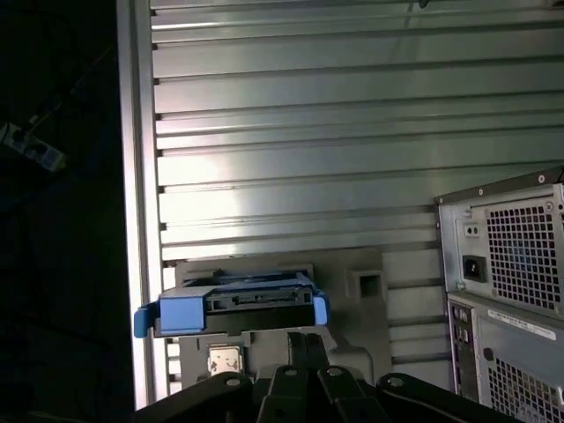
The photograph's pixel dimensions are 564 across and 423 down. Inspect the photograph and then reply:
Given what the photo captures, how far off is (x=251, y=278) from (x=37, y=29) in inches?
54.92

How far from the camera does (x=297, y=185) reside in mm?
374

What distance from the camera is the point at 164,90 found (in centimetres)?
37.6

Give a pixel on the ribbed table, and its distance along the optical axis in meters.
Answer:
(308, 132), 0.377 meters

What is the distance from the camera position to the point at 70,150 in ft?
3.877

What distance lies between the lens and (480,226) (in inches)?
12.51

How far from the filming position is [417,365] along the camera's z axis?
0.366 meters

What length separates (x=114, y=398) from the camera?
1.158 meters

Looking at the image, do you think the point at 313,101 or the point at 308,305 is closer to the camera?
the point at 308,305

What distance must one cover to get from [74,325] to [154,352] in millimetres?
998

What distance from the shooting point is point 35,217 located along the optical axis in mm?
1162

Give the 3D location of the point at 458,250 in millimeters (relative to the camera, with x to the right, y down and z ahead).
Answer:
(182, 36, 357)

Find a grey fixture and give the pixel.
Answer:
(352, 308)

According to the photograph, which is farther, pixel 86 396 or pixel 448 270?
pixel 86 396

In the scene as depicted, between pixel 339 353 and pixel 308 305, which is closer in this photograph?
pixel 308 305

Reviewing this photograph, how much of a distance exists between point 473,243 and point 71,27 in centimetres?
144.6

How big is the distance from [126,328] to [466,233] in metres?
1.140

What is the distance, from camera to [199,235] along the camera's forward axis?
14.53 inches

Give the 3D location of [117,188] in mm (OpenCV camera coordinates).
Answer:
(-561, -96, 1183)
